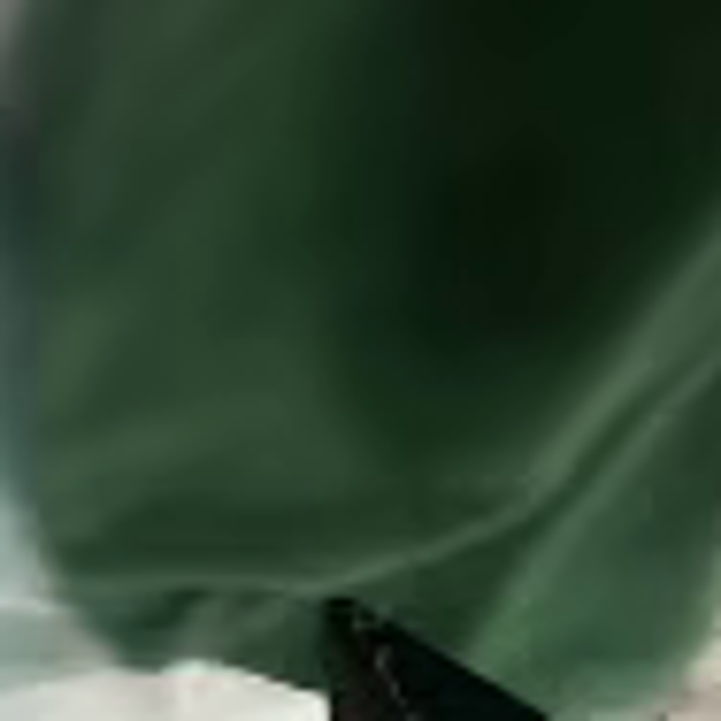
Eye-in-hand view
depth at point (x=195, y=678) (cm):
28.6
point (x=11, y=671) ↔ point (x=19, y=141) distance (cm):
10.1
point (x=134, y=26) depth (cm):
15.6
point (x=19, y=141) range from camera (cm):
15.6
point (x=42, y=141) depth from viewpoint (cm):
15.8
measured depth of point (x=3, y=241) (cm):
16.4
